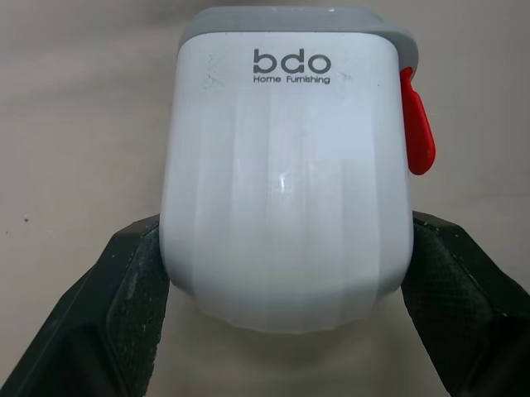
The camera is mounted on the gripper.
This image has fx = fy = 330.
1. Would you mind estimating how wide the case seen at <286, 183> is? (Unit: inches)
Maybe 2.3 in.
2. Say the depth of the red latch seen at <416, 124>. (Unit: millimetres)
Its depth is about 92 mm.
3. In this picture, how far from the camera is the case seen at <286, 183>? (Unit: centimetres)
Close to 7.2 cm.
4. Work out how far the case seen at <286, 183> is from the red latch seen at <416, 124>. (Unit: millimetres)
roughly 46 mm
